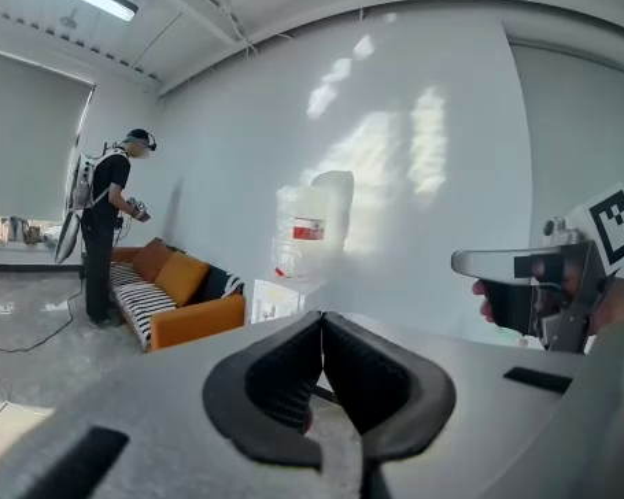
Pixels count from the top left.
the depth at the point at (147, 278), in m? 1.69
What is the true 3D distance from the point at (288, 145) to the point at (458, 287), in m? 1.34
Could you estimate how far the point at (157, 81) is from the camera, in m? 2.10
how far is the point at (321, 145) from the point at (372, 135) in real life
(Unit: m) 0.33
